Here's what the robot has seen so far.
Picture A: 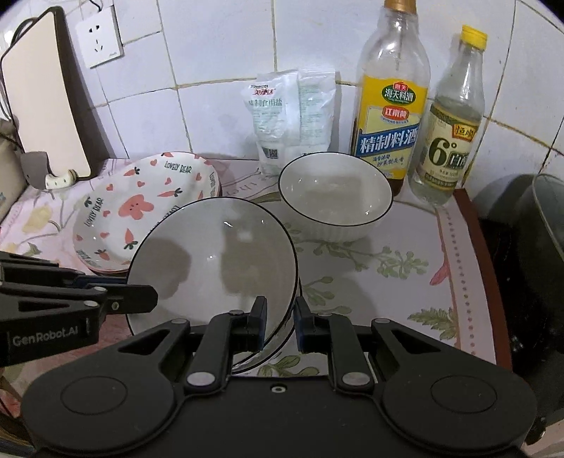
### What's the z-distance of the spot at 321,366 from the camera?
I'd estimate 209 millimetres.

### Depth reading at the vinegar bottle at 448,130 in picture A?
The depth is 238 millimetres.

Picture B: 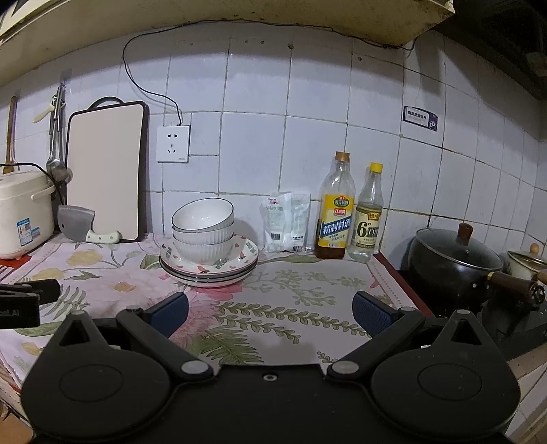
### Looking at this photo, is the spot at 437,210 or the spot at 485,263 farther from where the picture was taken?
The spot at 437,210 is the farther one.

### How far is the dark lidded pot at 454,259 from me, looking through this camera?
Somewhere near 418 millimetres.

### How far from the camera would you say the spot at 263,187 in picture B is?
The spot at 263,187 in picture B sits about 628 millimetres away.

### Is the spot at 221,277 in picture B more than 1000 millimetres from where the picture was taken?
no

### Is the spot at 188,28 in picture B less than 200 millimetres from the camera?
no

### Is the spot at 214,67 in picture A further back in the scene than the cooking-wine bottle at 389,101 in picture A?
yes

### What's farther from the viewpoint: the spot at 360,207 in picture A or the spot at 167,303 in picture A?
It's the spot at 360,207 in picture A.

